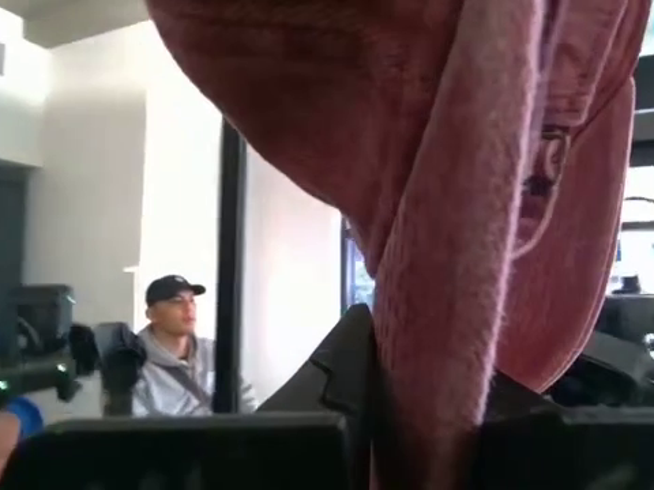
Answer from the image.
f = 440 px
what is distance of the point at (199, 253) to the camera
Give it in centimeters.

276.4 centimeters

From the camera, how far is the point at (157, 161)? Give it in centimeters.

279.0 centimeters

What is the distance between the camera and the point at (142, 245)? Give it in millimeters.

2726 millimeters

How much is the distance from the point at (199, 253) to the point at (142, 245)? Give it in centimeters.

34.3 centimeters

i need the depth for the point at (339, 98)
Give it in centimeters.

8.9 centimeters

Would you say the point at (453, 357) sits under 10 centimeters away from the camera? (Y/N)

Y

